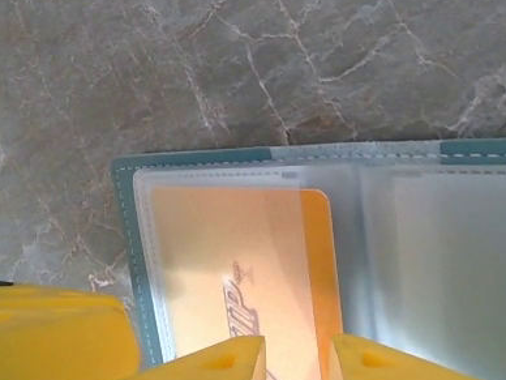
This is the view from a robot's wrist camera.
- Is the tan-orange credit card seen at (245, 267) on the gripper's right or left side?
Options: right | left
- left
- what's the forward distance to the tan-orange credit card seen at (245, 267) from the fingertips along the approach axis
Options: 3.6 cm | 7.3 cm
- 3.6 cm
